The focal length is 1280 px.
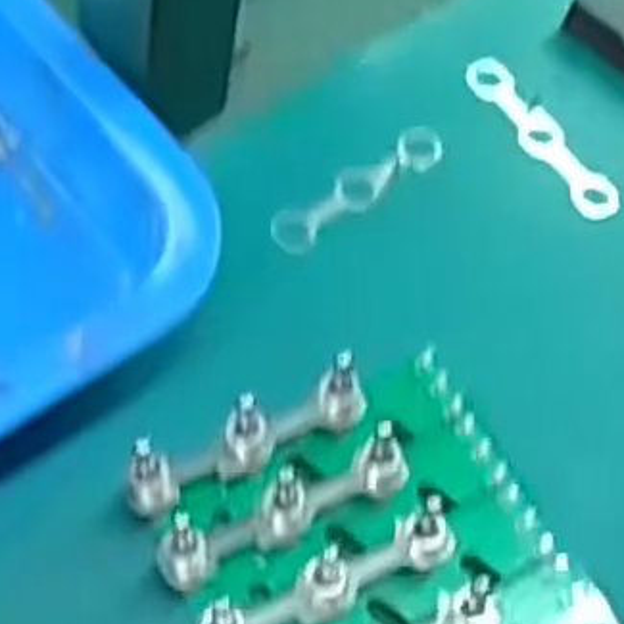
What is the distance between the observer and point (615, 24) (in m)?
0.521

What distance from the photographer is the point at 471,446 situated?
0.404 meters

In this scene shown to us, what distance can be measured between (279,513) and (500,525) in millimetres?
68

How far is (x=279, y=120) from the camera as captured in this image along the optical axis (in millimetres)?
487

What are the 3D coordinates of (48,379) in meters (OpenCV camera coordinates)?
(-0.076, 0.019, 0.364)

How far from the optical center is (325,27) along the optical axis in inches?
20.11

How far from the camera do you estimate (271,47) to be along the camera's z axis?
502mm

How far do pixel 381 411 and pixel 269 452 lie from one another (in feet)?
0.128

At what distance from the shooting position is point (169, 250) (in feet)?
1.282

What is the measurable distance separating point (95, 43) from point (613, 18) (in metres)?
0.211

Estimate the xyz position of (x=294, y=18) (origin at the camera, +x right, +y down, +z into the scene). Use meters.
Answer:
(-0.007, -0.116, 0.510)

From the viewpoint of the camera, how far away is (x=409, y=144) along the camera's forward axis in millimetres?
487

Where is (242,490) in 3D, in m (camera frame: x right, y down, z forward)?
(-0.021, 0.055, 0.391)

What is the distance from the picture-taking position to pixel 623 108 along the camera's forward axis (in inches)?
19.92

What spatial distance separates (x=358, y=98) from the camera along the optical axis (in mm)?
500

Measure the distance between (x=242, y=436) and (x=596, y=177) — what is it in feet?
0.598
